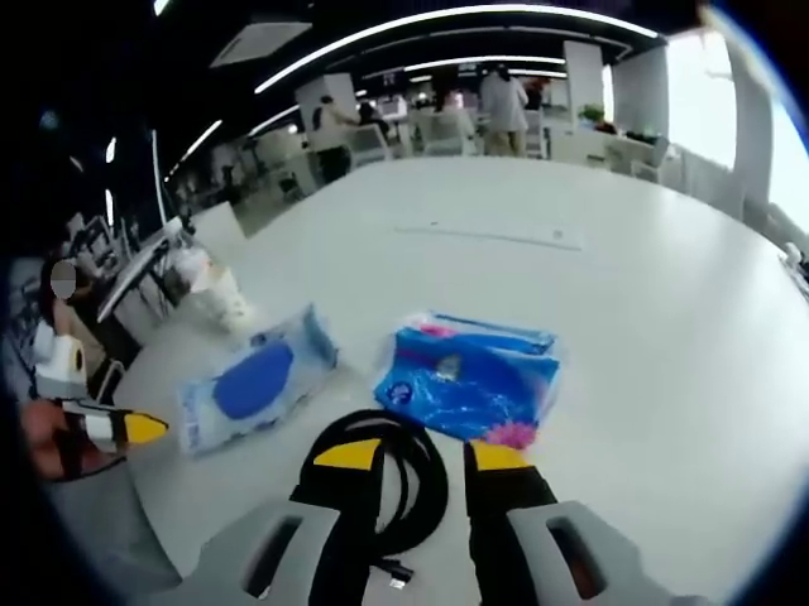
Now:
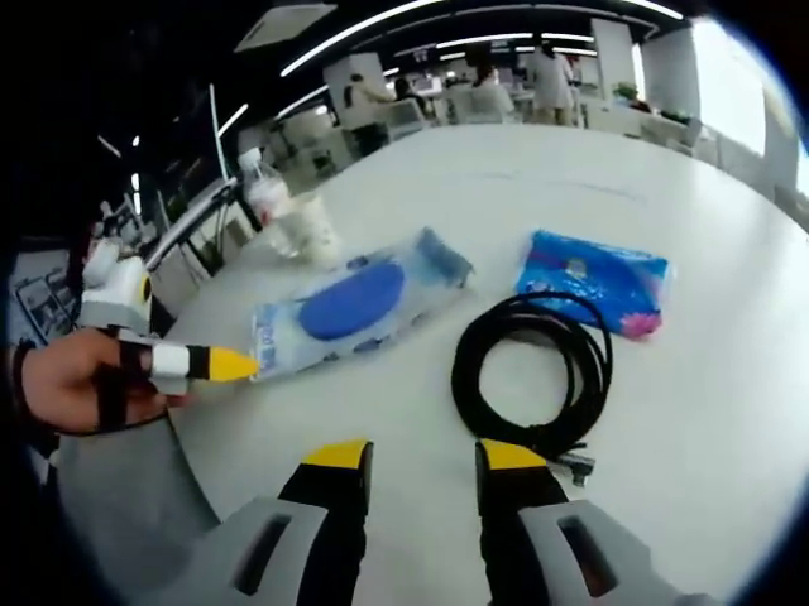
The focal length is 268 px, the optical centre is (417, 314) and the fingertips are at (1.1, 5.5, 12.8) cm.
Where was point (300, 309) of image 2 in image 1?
[214, 388]
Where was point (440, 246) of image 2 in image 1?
[317, 328]
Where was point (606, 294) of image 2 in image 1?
[476, 401]
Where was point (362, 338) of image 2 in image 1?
[258, 420]
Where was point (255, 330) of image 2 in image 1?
[182, 408]
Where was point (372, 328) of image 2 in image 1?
[266, 410]
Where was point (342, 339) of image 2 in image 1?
[245, 419]
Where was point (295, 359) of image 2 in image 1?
[212, 436]
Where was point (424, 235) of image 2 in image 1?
[308, 312]
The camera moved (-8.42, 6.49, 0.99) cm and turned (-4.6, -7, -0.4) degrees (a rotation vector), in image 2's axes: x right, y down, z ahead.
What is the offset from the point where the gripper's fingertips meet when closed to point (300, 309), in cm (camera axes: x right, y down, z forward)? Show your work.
Match in image 1: (214, 388)
Lens distortion: too large to triangulate
Estimated depth ~ 25.4 cm
Right of the camera ~ -11.9 cm
Down from the camera ~ -0.5 cm
From the fingertips = (right, down, depth) - fingertips = (-11.9, -0.5, 25.4) - (1.1, 5.5, 12.8) = (-13.0, -6.0, 12.6) cm
Between the fingers? no
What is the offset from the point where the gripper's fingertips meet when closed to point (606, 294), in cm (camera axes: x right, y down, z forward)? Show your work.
Match in image 1: (476, 401)
Lens distortion: too large to triangulate
Estimated depth ~ 17.6 cm
Right of the camera ~ 15.1 cm
Down from the camera ~ -1.6 cm
From the fingertips = (right, down, depth) - fingertips = (15.1, -1.6, 17.6) - (1.1, 5.5, 12.8) = (14.0, -7.1, 4.8) cm
Between the fingers? no
